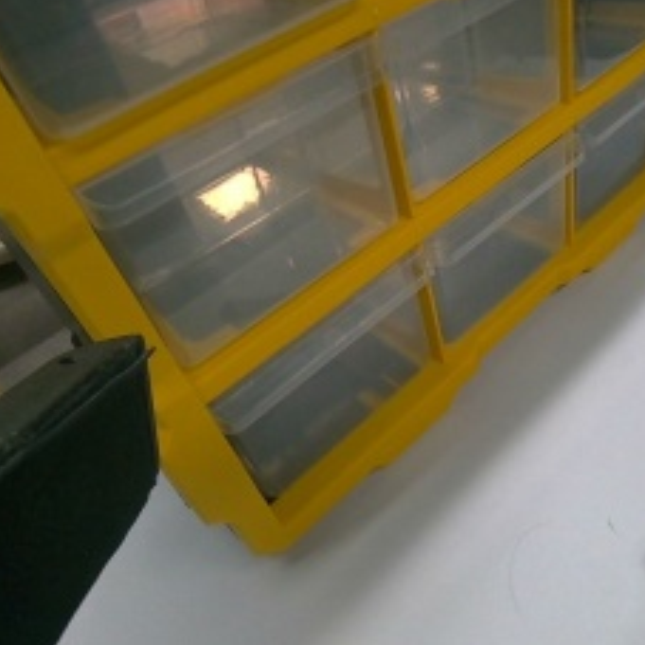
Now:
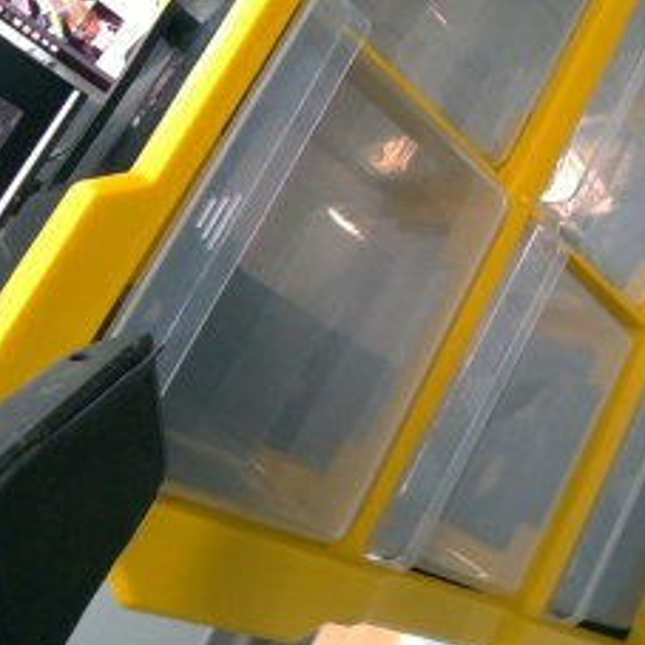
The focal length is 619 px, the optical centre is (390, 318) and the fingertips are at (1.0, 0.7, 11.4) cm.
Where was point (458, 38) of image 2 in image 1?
out of view
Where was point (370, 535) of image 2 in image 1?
[95, 176]
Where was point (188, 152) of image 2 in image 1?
out of view
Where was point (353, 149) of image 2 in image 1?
out of view
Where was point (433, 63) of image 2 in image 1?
out of view
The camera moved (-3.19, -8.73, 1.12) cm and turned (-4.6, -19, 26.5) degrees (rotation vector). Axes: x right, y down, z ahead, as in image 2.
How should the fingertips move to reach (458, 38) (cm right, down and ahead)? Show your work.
Same point in image 1: out of view, so can't triangulate
Depth by eye ≈ 17.8 cm
Right of the camera = (x - centre x) · depth / focal length = (458 - 390) · 17.8 / 619 = 2.0 cm
Down from the camera = (y - centre y) · depth / focal length = (38 - 318) · 17.8 / 619 = -8.1 cm
From the fingertips = (right, down, depth) - fingertips = (2.0, -8.1, 17.8) - (1.0, 0.7, 11.4) = (1.0, -8.8, 6.4) cm
Between the fingers? no
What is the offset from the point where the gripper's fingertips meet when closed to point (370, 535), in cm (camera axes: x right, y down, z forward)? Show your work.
Same point in image 1: (95, 176)
Lens distortion: small
Without the rotation = (95, 176) rotated by (4.6, 19, -26.5) degrees = (272, 232)
Disparity in y = 232 - 535 = -303 px
Pixels from centre = 232 - 318 = -86 px
Depth = (focal length · move down - pixels from centre · move ahead) / disparity = (619 · (-8.73) - (-86) · 1.12) / (-303) = (-5403.87 - (-96.32)) / (-303) = -5307.55 / (-303) = 17.5 cm
Right of the camera = (x - centre x) · depth / focal length = (370 - 390) · 17.5 / 619 = -0.6 cm
Down from the camera = (y - centre y) · depth / focal length = (535 - 318) · 17.5 / 619 = 6.1 cm
From the fingertips = (right, down, depth) - fingertips = (-0.6, 6.1, 17.5) - (1.0, 0.7, 11.4) = (-1.6, 5.4, 6.1) cm
Between the fingers? no
